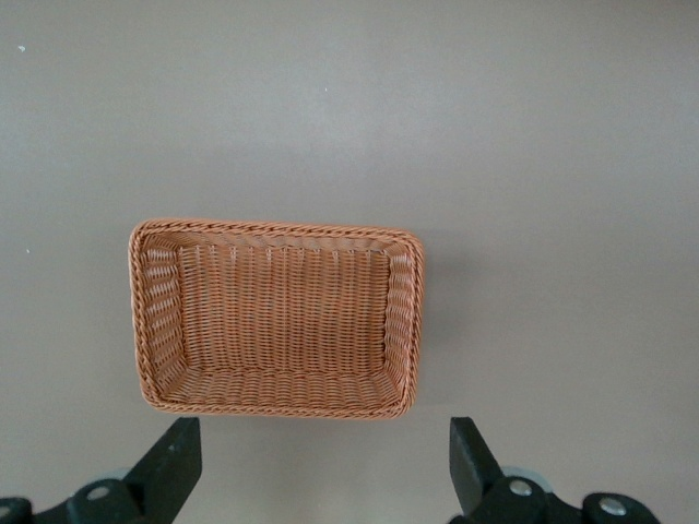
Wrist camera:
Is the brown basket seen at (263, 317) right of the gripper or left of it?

Compared with the jaws, the brown basket seen at (263, 317) is off to the left.

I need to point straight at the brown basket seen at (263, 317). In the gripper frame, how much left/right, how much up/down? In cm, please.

In the gripper frame, pointing the fingers straight at the brown basket seen at (263, 317) calls for a shift of 10.9 cm left and 4.0 cm down.

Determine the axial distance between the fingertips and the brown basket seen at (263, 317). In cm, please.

In the gripper's forward direction, the gap from the tips to the brown basket seen at (263, 317) measures 39.7 cm.

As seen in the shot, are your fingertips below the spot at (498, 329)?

Yes.

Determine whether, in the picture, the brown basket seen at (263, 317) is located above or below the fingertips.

In the picture, the brown basket seen at (263, 317) is above the fingertips.

